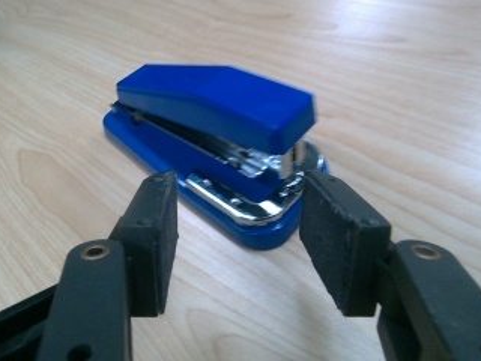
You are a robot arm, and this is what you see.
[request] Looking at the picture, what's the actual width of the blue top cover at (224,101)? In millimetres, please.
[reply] About 29 mm
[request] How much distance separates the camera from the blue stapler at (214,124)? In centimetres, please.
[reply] About 13 cm
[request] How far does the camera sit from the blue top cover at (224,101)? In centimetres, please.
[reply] About 12 cm
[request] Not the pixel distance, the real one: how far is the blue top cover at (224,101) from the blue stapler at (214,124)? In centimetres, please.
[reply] About 1 cm
